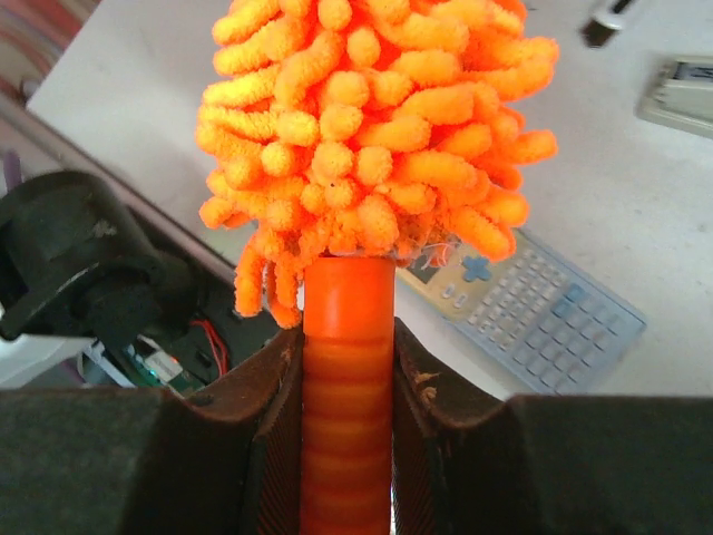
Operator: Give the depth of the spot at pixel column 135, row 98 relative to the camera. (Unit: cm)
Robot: 39.6 centimeters
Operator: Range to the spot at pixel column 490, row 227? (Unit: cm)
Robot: 10.1 centimeters
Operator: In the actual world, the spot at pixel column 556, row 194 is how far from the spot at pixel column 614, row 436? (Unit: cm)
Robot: 31.1 centimeters
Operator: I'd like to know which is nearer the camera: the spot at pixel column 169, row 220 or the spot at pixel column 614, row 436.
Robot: the spot at pixel column 614, row 436
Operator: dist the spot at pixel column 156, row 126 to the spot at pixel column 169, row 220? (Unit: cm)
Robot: 8.7 centimeters
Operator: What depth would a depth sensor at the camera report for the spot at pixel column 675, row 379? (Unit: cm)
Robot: 27.7 centimeters
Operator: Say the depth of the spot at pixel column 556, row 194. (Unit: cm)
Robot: 31.0 centimeters
